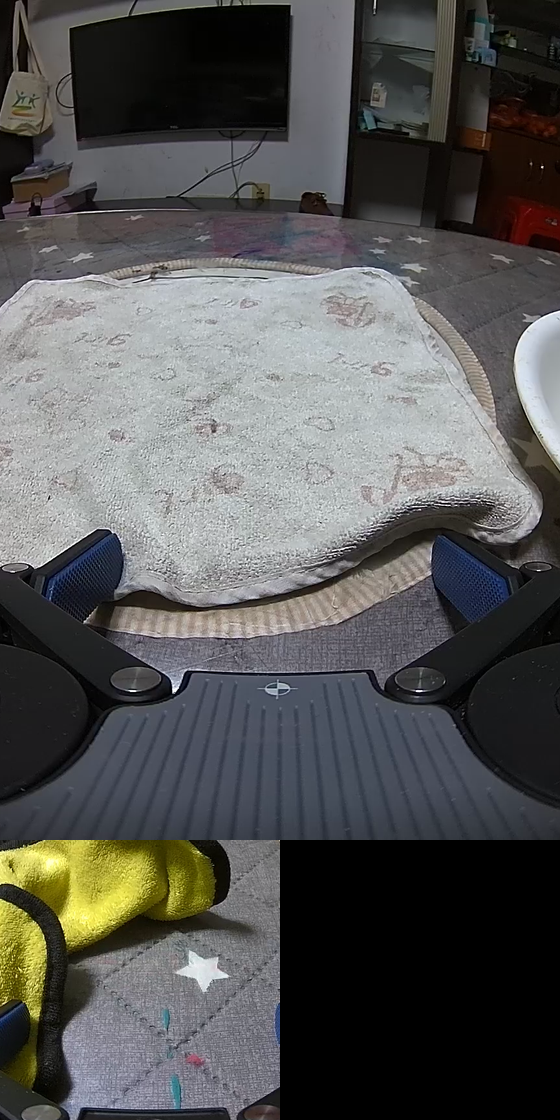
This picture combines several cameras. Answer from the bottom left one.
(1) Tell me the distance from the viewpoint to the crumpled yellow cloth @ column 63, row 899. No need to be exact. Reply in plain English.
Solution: The depth is 20 cm.
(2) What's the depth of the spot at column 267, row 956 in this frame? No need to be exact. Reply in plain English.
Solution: About 18 cm from the camera.
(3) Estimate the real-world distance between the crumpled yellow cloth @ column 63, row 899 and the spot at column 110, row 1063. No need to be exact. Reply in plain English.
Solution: Approximately 9 cm.
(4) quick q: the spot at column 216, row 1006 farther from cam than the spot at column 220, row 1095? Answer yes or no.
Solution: yes
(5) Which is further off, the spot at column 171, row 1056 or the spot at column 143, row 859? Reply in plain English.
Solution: My answer is the spot at column 143, row 859.
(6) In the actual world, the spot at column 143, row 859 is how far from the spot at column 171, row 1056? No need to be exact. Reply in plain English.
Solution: Around 9 cm, point to point.
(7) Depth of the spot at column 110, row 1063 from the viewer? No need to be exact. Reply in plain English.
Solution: Roughly 15 cm from the viewpoint.
